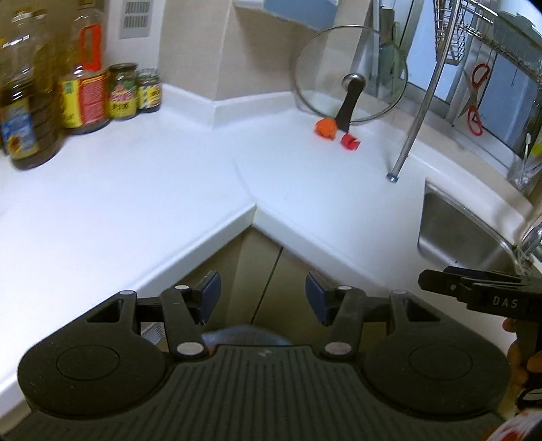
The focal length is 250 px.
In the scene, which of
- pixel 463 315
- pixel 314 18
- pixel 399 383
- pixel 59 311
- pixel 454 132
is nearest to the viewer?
pixel 399 383

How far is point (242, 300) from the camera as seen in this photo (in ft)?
1.775

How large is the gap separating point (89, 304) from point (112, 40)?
1.758 ft

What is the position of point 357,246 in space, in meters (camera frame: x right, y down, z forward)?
(0.126, 0.042, 0.324)

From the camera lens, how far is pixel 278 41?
50.5 centimetres

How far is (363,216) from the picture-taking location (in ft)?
1.246

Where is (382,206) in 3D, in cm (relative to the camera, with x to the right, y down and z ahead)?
(21.1, -1.5, 41.7)

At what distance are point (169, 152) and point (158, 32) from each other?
35.5 centimetres

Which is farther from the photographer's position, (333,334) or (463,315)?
(463,315)

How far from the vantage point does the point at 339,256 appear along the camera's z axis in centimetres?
30.4

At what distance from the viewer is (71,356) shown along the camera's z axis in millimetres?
46

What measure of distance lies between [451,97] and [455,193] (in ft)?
1.201

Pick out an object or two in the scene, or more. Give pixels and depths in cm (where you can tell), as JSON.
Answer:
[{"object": "glass lid", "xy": [350, 73]}, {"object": "counter", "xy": [135, 189], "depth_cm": 31.8}]

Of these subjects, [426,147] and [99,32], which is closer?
[99,32]

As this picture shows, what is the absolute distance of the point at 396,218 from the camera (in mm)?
399

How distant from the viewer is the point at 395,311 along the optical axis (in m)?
0.076

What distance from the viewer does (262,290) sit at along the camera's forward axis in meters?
0.475

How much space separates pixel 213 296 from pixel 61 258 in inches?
8.52
